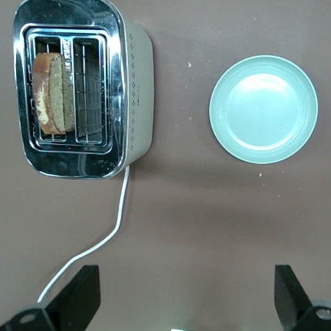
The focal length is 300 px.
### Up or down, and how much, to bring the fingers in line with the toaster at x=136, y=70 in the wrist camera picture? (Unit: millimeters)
167 millimetres up.

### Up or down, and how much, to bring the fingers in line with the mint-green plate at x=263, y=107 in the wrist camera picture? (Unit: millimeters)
124 millimetres up.

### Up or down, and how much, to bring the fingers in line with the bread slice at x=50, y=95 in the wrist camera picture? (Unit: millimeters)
122 millimetres up.

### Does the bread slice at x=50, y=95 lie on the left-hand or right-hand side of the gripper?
Left.

